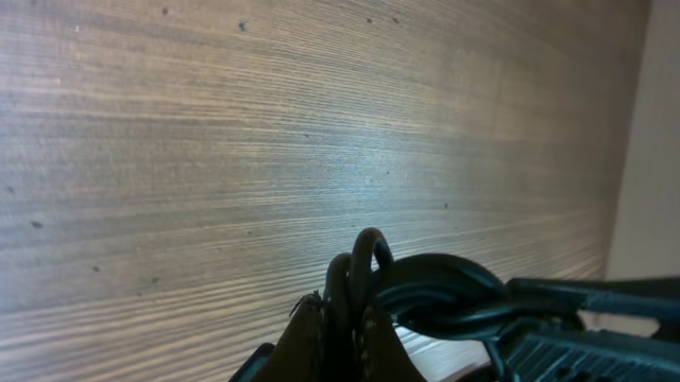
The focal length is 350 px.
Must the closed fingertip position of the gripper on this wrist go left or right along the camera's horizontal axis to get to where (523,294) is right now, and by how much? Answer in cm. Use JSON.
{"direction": "right", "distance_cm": 5.9}

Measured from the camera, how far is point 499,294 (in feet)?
0.355

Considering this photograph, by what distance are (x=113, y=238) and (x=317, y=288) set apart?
6.77 inches

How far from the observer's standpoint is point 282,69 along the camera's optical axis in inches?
10.76

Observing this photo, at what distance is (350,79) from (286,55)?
0.208 feet

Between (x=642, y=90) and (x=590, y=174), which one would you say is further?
(x=642, y=90)

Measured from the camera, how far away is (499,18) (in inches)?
16.29

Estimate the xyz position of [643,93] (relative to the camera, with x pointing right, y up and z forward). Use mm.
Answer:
(597, 194, 672)

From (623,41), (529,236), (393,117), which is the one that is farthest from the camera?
(623,41)

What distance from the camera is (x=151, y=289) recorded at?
0.801 feet

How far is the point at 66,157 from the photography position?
20.6 cm

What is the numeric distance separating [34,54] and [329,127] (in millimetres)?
199

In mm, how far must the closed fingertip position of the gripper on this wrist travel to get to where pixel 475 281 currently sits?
45

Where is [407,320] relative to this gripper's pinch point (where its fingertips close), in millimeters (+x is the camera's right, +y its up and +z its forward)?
(23, -8, 17)

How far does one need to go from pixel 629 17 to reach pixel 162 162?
0.803 metres

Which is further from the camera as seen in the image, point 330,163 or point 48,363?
point 330,163

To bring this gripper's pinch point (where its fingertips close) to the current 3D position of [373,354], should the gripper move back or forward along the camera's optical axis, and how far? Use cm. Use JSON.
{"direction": "back", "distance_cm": 3.3}

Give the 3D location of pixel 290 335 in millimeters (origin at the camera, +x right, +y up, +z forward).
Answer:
(-10, -29, 69)

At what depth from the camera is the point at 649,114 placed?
0.665 metres

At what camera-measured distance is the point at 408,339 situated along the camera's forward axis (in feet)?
1.342

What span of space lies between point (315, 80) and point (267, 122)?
0.186 feet

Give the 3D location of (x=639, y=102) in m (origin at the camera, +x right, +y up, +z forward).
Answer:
(0.593, 0.178, 0.677)

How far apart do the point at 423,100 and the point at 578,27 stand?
1.160 feet

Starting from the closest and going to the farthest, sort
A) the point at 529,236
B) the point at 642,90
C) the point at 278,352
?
the point at 278,352 → the point at 529,236 → the point at 642,90

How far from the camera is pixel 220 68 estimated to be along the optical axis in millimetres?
247

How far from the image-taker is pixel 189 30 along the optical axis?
0.765 feet
